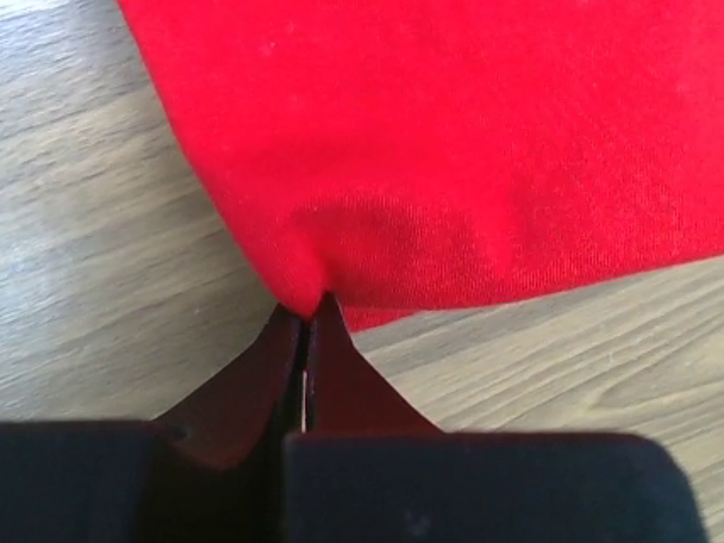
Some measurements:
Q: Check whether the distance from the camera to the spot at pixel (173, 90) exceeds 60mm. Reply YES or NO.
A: YES
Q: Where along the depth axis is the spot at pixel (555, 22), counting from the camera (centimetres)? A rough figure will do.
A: Somewhere near 14cm.
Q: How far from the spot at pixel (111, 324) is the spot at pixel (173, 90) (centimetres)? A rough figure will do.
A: About 5cm.
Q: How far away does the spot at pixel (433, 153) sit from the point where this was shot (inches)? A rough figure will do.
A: Somewhere near 6in.
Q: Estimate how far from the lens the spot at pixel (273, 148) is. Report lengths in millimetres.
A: 131mm, roughly.
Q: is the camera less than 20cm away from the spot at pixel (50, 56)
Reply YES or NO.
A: YES
